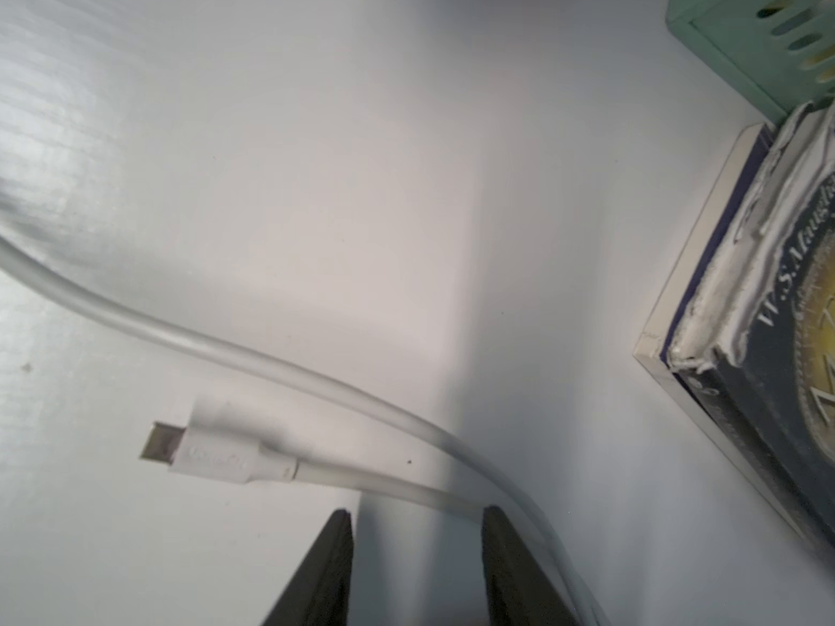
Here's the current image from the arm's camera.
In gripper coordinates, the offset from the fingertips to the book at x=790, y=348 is 16.1 cm right, 0.8 cm up and 7.0 cm forward.
